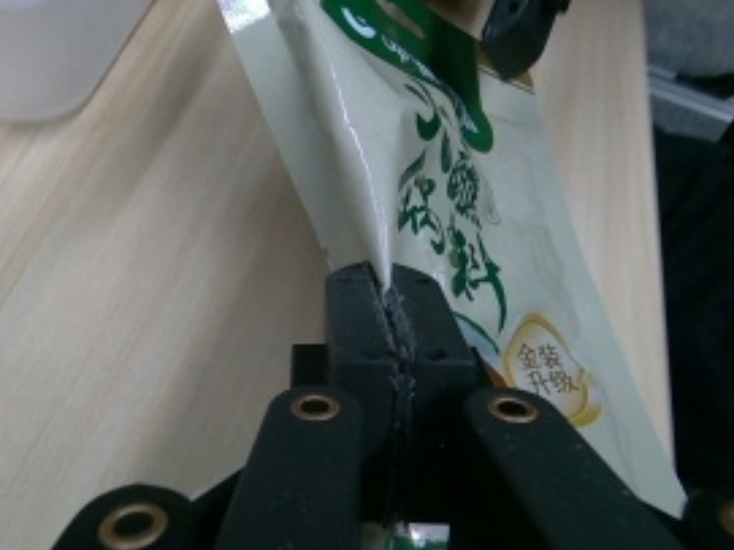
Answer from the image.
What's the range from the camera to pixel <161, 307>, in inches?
6.3
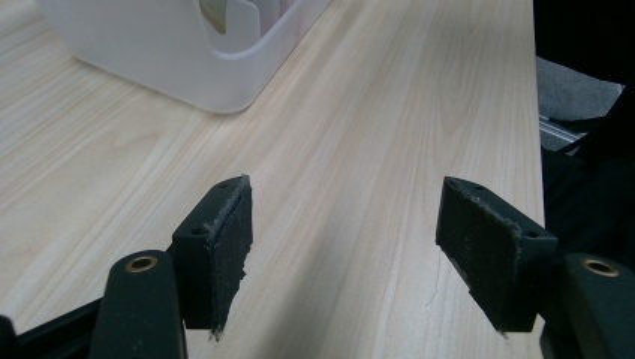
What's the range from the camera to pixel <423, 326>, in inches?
6.0
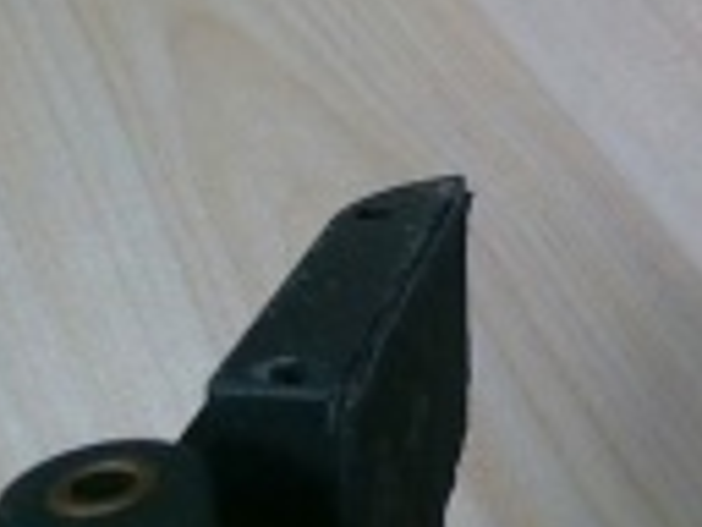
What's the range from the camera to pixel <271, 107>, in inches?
7.1
